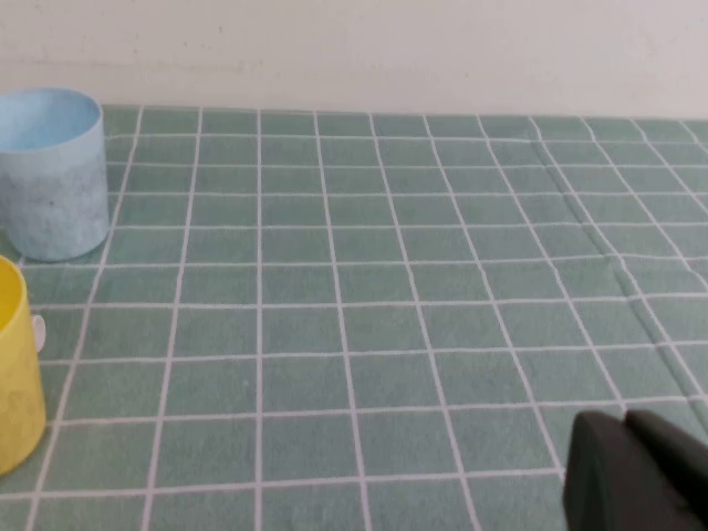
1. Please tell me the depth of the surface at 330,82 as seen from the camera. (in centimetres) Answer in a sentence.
The depth of the surface at 330,82 is 60 cm.
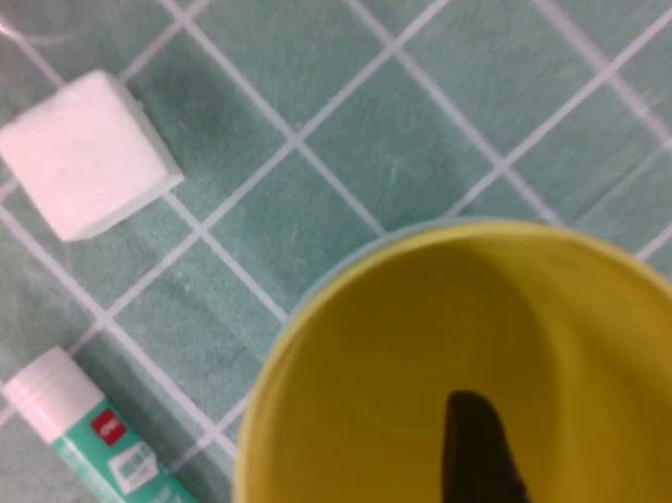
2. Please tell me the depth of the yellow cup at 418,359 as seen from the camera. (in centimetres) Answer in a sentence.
The depth of the yellow cup at 418,359 is 21 cm.
